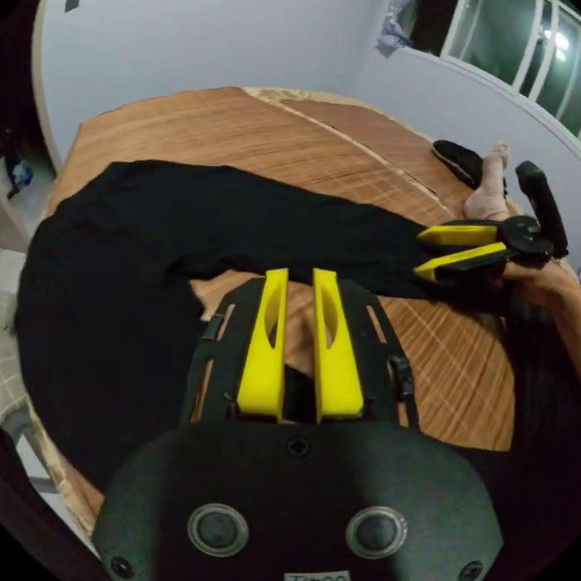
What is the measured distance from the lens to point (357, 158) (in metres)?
0.602

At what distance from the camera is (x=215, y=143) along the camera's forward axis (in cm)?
53.1

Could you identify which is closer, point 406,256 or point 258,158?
point 406,256

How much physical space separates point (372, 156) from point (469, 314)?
597mm

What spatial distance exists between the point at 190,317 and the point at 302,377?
15.4cm

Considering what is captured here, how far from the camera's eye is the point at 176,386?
0.212 metres

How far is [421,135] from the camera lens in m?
1.069

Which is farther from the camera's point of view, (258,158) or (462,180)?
(462,180)

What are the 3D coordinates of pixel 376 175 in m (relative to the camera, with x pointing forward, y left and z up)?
(0.558, -0.251, 0.335)

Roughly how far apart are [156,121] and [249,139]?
0.478 meters

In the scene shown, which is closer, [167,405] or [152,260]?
[167,405]

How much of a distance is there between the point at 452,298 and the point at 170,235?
20.45 inches

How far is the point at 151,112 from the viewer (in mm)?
682

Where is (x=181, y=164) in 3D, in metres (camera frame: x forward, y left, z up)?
(0.432, 0.263, 0.295)

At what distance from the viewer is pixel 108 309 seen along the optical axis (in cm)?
23.5

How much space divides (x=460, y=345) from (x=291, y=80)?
101.07 inches

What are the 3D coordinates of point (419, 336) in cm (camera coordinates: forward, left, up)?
(30.3, -20.0, -7.4)

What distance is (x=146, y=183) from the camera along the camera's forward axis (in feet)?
1.249

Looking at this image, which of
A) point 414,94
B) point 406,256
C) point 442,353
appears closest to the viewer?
point 442,353

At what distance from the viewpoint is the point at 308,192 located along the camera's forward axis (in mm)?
444

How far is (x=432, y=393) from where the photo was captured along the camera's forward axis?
0.258 metres

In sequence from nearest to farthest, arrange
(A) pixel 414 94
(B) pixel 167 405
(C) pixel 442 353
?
(B) pixel 167 405 → (C) pixel 442 353 → (A) pixel 414 94

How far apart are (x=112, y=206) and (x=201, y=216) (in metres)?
0.200
